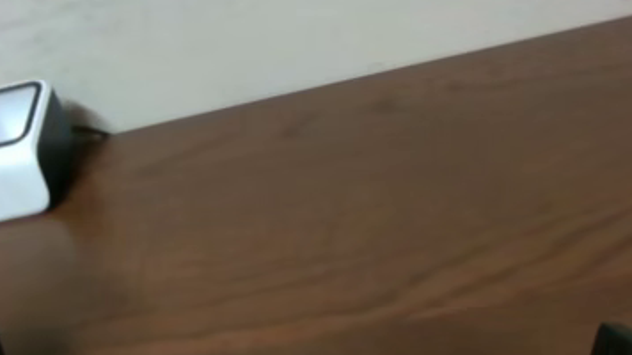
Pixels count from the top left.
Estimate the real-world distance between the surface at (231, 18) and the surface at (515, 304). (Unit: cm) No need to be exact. 38 centimeters.
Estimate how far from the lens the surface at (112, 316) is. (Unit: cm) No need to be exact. 37 centimeters.
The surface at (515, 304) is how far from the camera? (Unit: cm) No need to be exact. 32 centimeters.
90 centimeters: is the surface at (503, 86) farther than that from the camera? Nope.
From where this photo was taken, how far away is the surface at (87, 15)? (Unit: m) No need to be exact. 0.54 meters.
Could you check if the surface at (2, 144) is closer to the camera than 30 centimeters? Nope.
